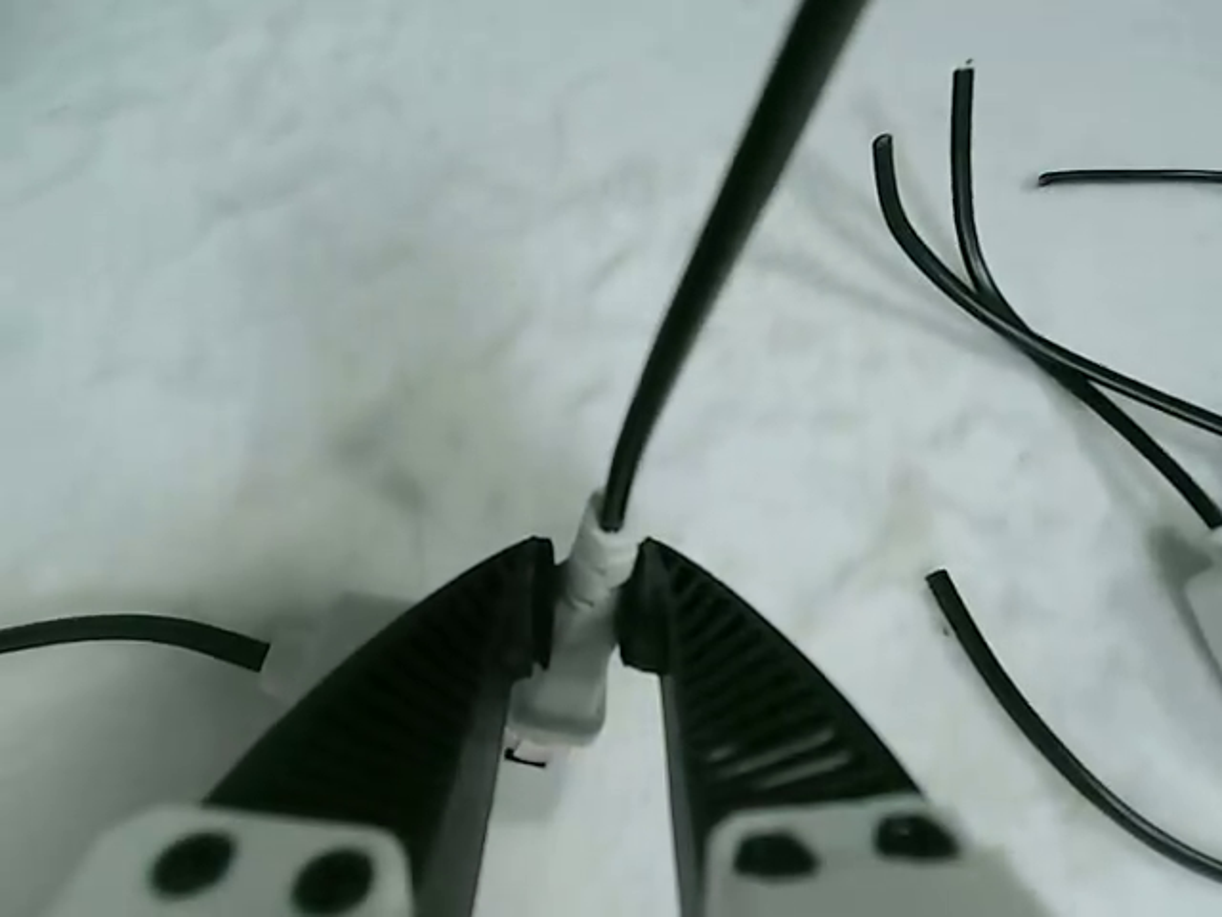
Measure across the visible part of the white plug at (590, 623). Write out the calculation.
True size ~ 3.5 cm
Edge pixels: (544, 743), (626, 533)
Size in pixels = sqrt((626 - 544)**2 + (743 - 533)**2) = 225 px
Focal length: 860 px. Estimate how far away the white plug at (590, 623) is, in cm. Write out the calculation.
Depth = focal length * true size / size in pixels = 860 * 3.5 / 225 = 13.4 cm
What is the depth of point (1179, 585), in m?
0.195
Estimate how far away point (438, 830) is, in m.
0.080
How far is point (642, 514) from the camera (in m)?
0.181
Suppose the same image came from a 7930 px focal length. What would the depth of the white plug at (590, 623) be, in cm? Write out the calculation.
Depth = focal length * true size / size in pixels = 7930 * 3.5 / 225 = 123.4 cm
